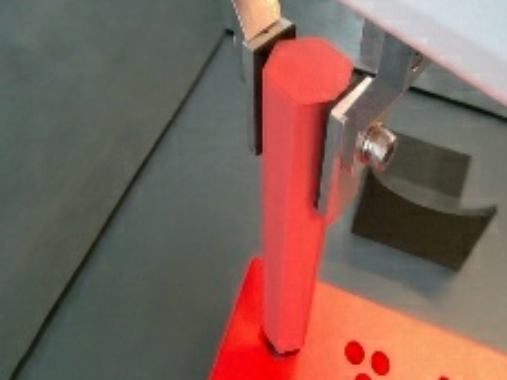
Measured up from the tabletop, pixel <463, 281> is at 0.0cm.
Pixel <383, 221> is 2.6cm above the tabletop.
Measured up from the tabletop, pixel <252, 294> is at 4.7cm.
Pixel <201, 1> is 4.1cm above the tabletop.
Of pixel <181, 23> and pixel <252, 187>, pixel <181, 23> is higher.
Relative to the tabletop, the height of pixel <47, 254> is 2.6cm.
